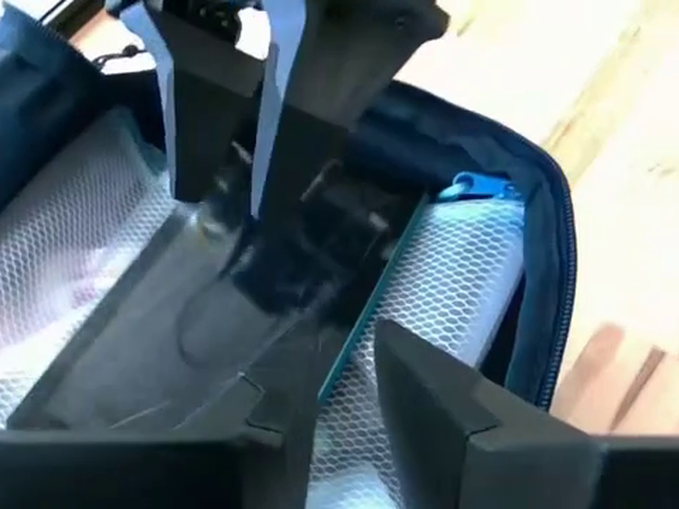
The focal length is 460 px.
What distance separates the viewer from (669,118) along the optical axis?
27.0 cm

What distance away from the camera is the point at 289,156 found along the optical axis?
13.4cm

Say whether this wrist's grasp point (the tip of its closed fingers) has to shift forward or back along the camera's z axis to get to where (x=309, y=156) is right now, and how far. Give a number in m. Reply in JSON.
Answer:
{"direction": "forward", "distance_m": 0.027}

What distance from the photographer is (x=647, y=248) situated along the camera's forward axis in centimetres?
24.0

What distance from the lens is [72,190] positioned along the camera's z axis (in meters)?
0.20

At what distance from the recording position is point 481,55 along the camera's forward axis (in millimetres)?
308

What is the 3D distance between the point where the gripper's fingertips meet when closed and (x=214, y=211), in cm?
12.1

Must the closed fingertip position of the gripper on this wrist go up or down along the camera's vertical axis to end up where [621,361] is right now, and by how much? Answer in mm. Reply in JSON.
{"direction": "down", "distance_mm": 29}

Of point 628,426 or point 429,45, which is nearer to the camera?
point 628,426

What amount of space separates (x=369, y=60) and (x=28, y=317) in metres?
0.17

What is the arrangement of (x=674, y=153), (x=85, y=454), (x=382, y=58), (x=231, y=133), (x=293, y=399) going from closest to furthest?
1. (x=85, y=454)
2. (x=293, y=399)
3. (x=382, y=58)
4. (x=231, y=133)
5. (x=674, y=153)

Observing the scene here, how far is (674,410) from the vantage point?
208 mm

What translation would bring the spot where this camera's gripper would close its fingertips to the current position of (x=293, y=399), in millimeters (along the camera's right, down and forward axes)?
(-8, 0, -45)

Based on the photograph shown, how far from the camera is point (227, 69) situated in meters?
0.18

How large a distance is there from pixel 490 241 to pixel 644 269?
0.335 ft

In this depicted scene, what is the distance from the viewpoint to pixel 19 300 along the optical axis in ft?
0.61

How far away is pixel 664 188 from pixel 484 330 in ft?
0.50

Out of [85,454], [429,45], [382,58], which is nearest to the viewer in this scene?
[85,454]

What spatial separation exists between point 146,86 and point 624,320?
25.7 centimetres

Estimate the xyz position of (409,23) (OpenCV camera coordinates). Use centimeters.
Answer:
(2.1, -6.9, 13.9)

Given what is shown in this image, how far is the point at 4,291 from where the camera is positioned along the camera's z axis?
0.19 metres

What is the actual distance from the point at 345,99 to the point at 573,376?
168 millimetres

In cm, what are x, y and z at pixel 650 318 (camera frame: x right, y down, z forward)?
(14.5, 3.0, 22.5)

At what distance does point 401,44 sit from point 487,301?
9.8 cm

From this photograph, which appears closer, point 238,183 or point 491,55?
point 238,183

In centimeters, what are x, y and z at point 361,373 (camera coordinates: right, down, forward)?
(0.8, 4.5, 17.4)

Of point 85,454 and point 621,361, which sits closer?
point 85,454
